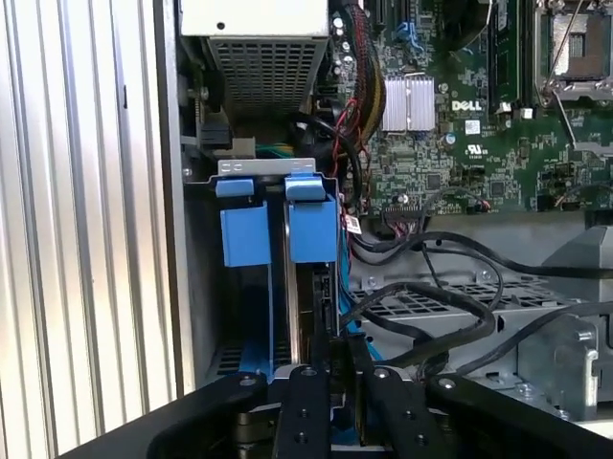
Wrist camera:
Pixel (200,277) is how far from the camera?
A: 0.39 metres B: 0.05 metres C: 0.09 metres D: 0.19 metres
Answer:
D
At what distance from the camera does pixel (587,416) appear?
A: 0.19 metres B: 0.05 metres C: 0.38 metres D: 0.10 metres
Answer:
A
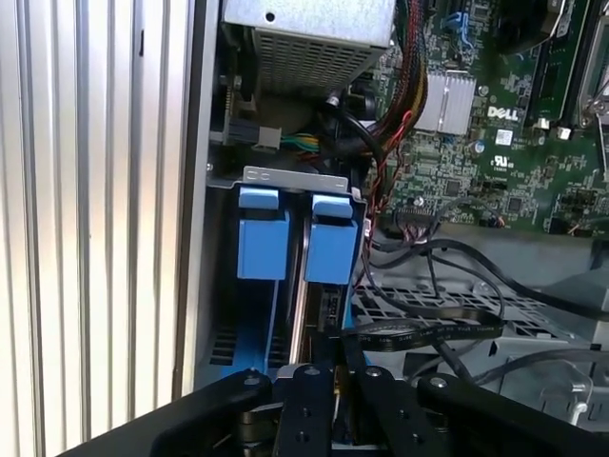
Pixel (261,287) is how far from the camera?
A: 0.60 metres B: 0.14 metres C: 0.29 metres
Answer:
C
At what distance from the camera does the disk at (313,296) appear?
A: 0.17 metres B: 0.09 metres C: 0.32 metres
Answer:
A
